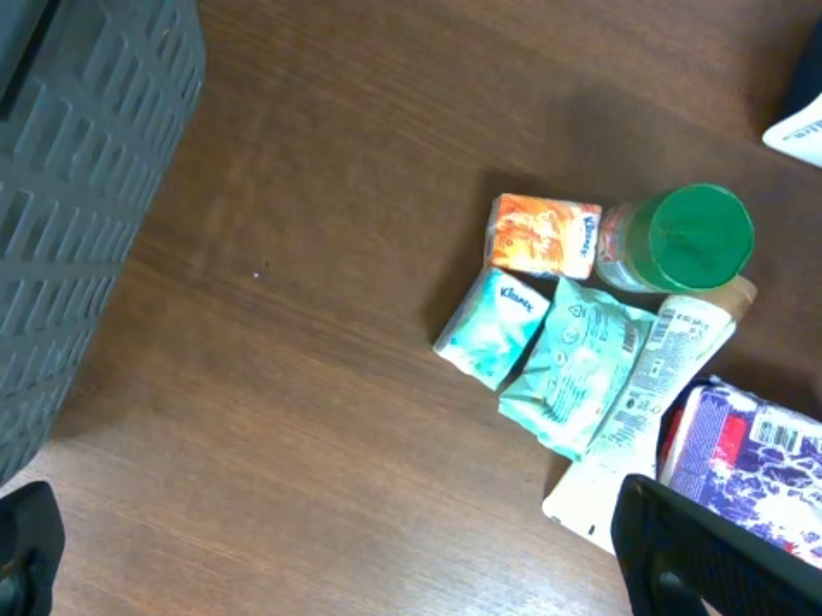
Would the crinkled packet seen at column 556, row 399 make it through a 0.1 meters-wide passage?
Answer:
yes
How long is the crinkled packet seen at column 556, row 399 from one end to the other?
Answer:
0.113 meters
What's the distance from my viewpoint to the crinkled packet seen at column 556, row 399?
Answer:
0.383 meters
